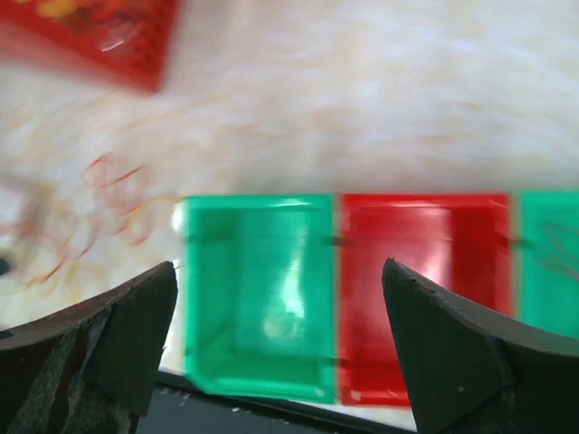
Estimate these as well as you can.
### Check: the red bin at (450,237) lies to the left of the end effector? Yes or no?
no

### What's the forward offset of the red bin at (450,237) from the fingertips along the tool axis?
10.8 centimetres

